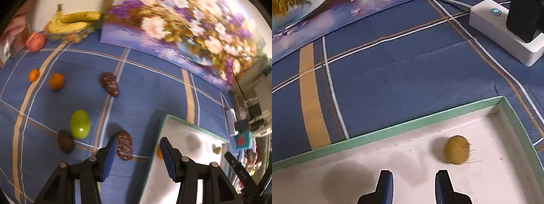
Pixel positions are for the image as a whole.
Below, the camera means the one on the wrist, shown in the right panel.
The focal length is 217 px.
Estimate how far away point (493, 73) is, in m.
0.25
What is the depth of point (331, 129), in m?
0.23
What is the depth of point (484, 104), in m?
0.20
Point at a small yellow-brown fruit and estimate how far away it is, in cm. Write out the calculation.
Location: (457, 149)
Edge pixels: (454, 164), (458, 135)
Apparent size = √((458 - 454)² + (164 - 135)²) = 29 px
True size ≈ 2.7 cm
Distance = focal length · true size / apparent size = 217 · 2.7 / 29 = 20.2 cm
